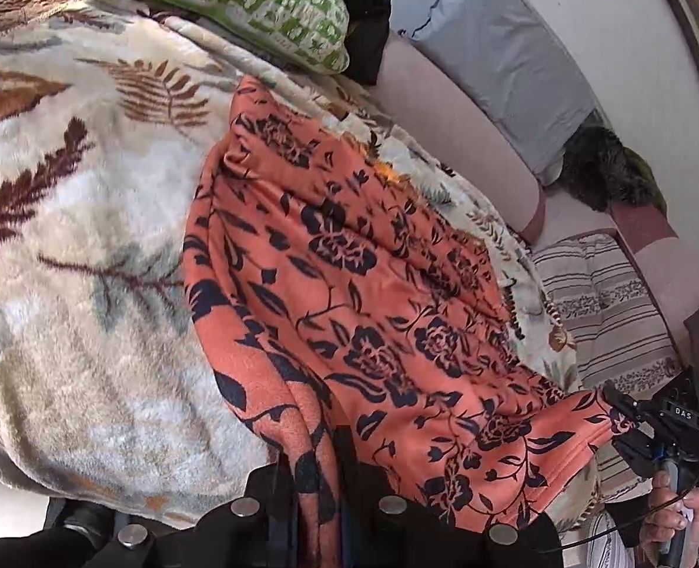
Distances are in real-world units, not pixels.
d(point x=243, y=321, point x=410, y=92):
30 inches
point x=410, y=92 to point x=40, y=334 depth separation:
23 inches
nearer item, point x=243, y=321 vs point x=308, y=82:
Point x=243, y=321
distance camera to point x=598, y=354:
30 inches
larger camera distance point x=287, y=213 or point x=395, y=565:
Point x=287, y=213
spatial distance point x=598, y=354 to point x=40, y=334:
41 inches
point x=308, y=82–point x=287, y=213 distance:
18 inches
